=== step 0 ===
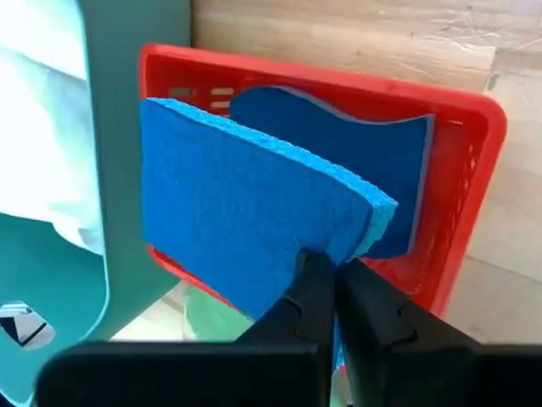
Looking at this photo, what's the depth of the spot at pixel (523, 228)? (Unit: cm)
Around 14.4 cm
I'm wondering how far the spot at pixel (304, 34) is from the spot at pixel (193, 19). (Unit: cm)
Around 7.7 cm
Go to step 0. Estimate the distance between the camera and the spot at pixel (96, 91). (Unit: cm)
Around 16.9 cm
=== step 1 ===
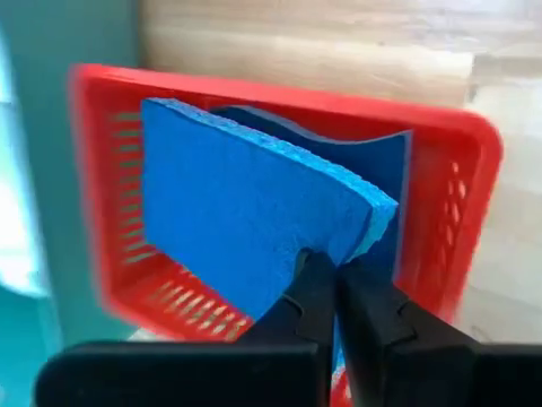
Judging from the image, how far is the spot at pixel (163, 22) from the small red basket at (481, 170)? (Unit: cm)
Around 17.2 cm
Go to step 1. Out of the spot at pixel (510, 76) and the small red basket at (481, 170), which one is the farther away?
The spot at pixel (510, 76)
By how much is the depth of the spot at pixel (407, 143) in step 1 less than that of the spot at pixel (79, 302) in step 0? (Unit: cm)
16.9 cm
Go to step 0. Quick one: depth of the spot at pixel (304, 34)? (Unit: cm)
Around 18.0 cm
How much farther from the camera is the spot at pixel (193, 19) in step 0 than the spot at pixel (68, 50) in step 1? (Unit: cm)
6.0 cm
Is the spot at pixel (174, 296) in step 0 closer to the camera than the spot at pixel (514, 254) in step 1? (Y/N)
N
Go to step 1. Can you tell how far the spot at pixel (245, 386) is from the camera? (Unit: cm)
Around 3.5 cm
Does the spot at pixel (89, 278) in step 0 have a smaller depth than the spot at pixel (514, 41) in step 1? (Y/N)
N
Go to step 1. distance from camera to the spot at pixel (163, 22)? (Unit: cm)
Around 18.9 cm
